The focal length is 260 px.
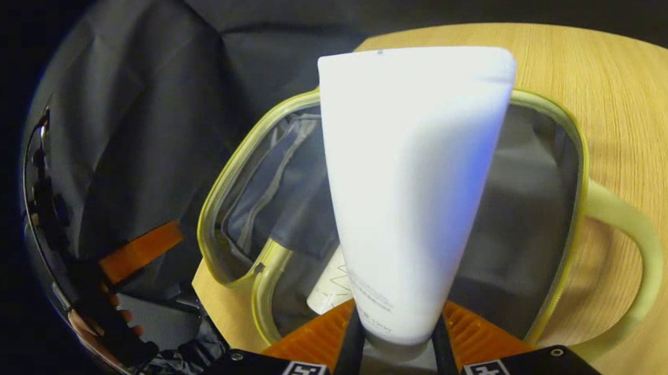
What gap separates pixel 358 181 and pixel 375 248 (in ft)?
0.08

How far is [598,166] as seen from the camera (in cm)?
13.7

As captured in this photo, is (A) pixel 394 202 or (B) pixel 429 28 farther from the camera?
(B) pixel 429 28

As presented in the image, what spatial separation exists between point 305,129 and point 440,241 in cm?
32.3

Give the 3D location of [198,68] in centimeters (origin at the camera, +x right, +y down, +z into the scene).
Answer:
(-43.7, -39.4, 62.1)

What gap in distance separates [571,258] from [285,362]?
143mm

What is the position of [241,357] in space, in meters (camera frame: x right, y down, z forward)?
(-0.042, 0.073, 0.075)

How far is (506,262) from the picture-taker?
0.486ft

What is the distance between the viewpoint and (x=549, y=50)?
0.710 feet

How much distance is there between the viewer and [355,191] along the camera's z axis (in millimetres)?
69

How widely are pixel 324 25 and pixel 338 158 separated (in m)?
0.64

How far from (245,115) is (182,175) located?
0.974 ft

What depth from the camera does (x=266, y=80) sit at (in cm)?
76.0

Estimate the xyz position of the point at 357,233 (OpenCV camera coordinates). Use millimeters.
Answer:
(7, 16, 76)

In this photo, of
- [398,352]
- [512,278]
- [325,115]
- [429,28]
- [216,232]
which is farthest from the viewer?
[429,28]

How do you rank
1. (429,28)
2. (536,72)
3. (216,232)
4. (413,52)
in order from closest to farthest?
(413,52) → (536,72) → (216,232) → (429,28)

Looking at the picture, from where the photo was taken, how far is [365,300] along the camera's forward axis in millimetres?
92

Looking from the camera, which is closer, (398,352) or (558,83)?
(398,352)

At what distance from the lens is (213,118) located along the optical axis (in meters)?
0.70

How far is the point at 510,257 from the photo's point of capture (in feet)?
0.48

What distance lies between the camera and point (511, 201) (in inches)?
6.56

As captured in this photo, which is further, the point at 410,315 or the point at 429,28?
the point at 429,28

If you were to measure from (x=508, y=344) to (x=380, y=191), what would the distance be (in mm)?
94
